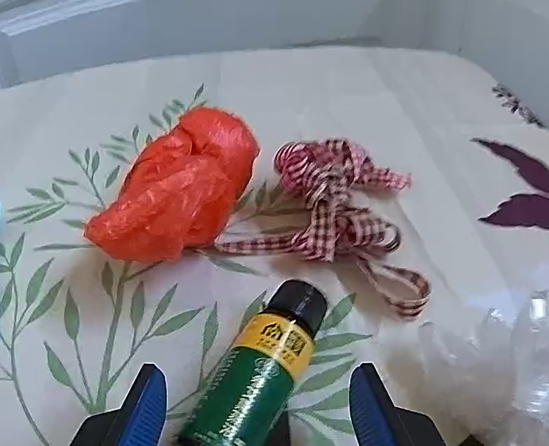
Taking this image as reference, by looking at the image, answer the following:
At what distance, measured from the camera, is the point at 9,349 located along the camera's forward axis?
152 mm

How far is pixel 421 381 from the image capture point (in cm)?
14.2

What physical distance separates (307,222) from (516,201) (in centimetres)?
11.4

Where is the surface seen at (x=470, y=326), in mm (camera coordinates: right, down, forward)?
(74, 38, 157)

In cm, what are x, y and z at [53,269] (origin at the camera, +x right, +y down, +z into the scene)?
(-9.9, 1.9, 18.5)

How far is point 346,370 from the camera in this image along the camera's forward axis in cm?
14.7

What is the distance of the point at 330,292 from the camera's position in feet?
0.566

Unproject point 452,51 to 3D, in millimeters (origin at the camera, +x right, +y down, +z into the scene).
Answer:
(324, -317, 741)

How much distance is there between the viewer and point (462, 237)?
19.4 cm

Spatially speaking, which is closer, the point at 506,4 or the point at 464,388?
the point at 464,388

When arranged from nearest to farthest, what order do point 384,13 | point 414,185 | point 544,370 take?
1. point 544,370
2. point 414,185
3. point 384,13

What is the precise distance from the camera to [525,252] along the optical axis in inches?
7.30

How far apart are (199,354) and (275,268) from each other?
49mm

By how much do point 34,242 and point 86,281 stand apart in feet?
0.148

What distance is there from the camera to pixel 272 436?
12.9 cm

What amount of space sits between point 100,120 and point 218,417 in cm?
24.0

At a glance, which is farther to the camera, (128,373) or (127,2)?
(127,2)

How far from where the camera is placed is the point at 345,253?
0.178 metres

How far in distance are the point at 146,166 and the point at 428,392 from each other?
0.133 m

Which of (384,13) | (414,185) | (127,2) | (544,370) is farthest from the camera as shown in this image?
(384,13)

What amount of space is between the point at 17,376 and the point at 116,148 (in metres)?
0.155

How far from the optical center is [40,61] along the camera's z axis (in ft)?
1.777

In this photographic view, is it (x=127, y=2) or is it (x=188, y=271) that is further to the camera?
(x=127, y=2)
